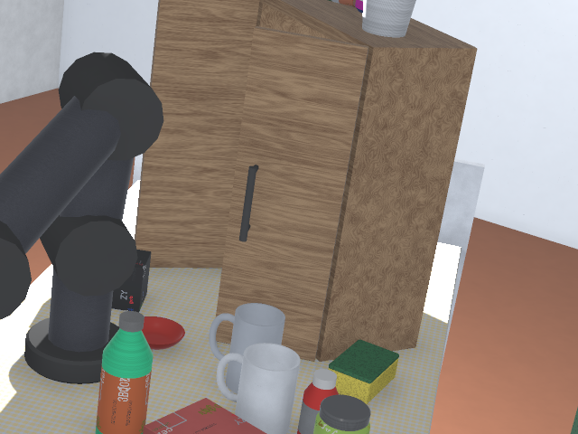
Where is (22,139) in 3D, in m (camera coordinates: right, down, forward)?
(-1.024, -0.296, 4.490)

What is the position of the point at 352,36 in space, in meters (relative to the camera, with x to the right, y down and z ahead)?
(0.087, -0.247, 1.605)

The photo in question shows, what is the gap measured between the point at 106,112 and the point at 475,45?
2963mm

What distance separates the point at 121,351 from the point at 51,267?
1.739ft

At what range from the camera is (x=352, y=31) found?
1.637m

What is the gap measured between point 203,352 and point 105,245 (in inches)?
10.79

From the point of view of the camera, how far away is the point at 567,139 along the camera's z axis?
4162mm

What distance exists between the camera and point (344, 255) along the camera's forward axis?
1.677 m

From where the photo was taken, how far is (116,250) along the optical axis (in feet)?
5.023

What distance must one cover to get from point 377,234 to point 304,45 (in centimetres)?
30.4

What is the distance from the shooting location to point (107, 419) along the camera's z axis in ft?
4.728

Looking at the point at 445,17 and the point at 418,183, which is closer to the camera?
the point at 418,183

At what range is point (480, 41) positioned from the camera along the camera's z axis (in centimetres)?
421.5

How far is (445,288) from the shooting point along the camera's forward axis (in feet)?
6.713

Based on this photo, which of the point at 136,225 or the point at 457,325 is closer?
the point at 136,225

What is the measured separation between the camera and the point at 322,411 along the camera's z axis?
4.400 ft
